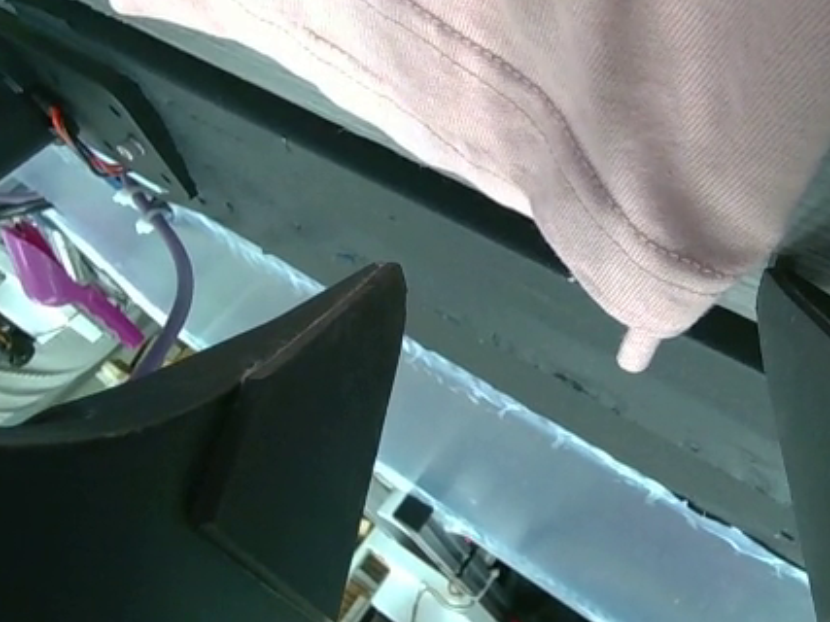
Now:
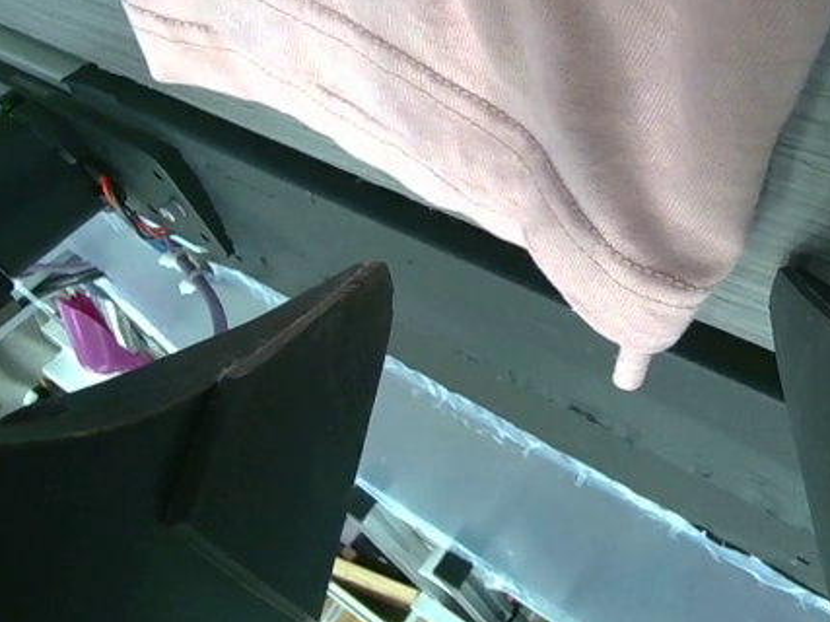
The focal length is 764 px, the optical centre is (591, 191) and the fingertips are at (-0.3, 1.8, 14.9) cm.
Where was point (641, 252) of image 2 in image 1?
[669, 235]
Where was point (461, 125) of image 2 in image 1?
[469, 82]
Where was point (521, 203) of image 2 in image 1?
[532, 171]
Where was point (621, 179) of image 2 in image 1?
[653, 156]
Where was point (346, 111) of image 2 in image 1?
[335, 58]
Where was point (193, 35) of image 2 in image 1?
out of view
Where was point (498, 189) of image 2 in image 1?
[505, 154]
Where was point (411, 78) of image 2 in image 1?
[414, 27]
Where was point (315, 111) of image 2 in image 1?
[299, 55]
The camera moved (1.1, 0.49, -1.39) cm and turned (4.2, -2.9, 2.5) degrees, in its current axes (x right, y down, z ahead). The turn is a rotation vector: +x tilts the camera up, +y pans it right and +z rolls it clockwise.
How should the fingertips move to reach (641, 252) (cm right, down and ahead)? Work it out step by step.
Match in image 1: (669, 235)
Lens distortion: small
Without the rotation = (669, 235) rotated by (-4.2, 2.9, -2.5) degrees = (712, 288)
Shift in x = 712 - 641 = 71 px
Pixels from centre = 712 - 591 = 121 px
Depth = (focal length · move right - pixels from centre · move ahead) / shift = (764 · 1.1 - 121 · (-1.39)) / 71 = (840.4 - (-168.19)) / 71 = 1008.59 / 71 = 14.2 cm
Right of the camera = (x - centre x) · depth / focal length = (641 - 591) · 14.2 / 764 = 0.9 cm
Down from the camera = (y - centre y) · depth / focal length = (252 - 191) · 14.2 / 764 = 1.1 cm
Offset = (right, down, depth) - fingertips = (0.9, 1.1, 14.2) - (-0.3, 1.8, 14.9) = (1.2, -0.7, -0.7) cm
Would closing now pinch that exact spot? yes
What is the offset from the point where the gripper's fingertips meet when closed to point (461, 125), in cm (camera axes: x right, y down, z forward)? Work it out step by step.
Match in image 1: (469, 82)
Lens distortion: small
Without the rotation = (469, 82) rotated by (-4.2, 2.9, -2.5) degrees = (506, 144)
Shift in x = 506 - 461 = 45 px
Pixels from centre = 506 - 591 = -85 px
Depth = (focal length · move right - pixels from centre · move ahead) / shift = (764 · 1.1 - (-85) · (-1.39)) / 45 = (840.4 - 118.15) / 45 = 722.25 / 45 = 16.1 cm
Right of the camera = (x - centre x) · depth / focal length = (461 - 591) · 16.1 / 764 = -2.7 cm
Down from the camera = (y - centre y) · depth / focal length = (125 - 191) · 16.1 / 764 = -1.4 cm
Offset = (right, down, depth) - fingertips = (-2.7, -1.4, 16.1) - (-0.3, 1.8, 14.9) = (-2.4, -3.2, 1.2) cm
Would closing now pinch that exact spot? no
